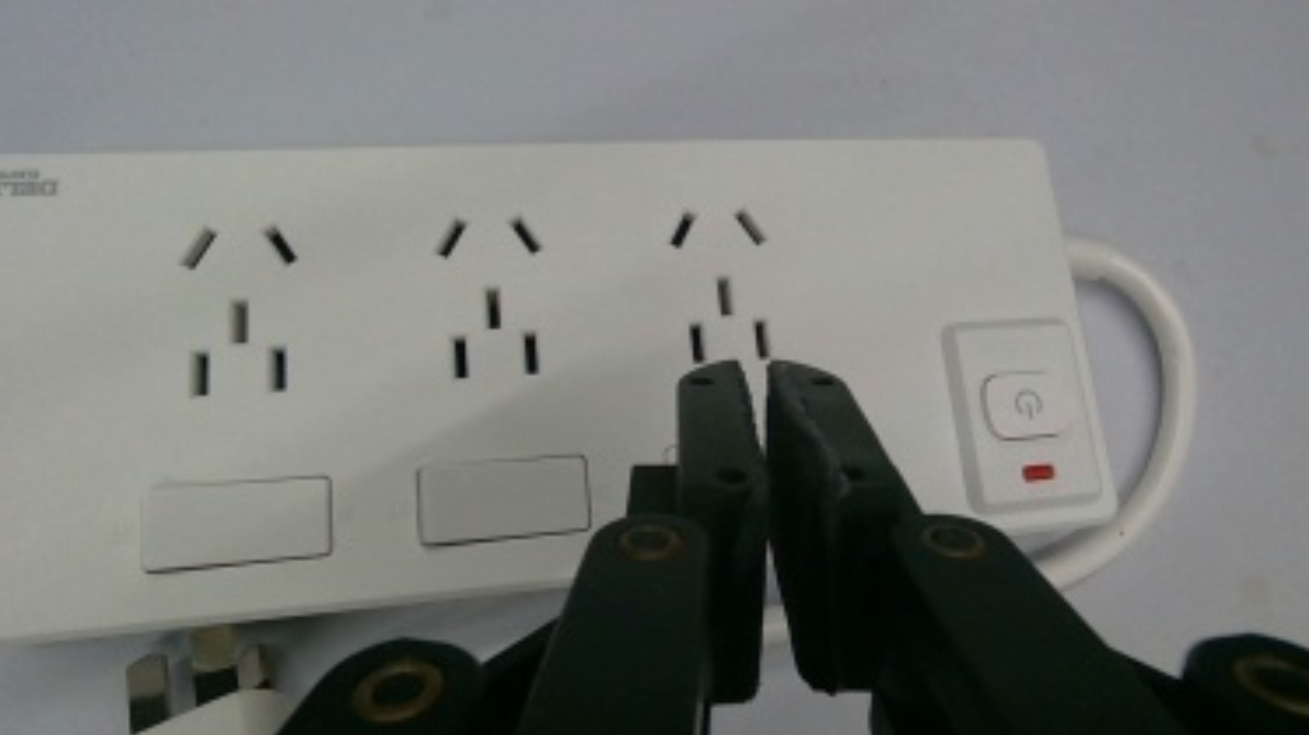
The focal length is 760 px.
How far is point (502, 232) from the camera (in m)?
0.142
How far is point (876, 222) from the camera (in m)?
0.152
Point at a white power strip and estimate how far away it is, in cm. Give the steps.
Pixel: (323, 358)
Endpoints: (531, 150), (539, 587)
Size in pixels = √((539 − 531)² + (587 − 150)²) = 437 px
Real size ≈ 8.2 cm
Depth = focal length × real size ÷ size in pixels = 760 × 8.2 ÷ 437 = 14.3 cm
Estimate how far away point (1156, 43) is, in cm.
19.8
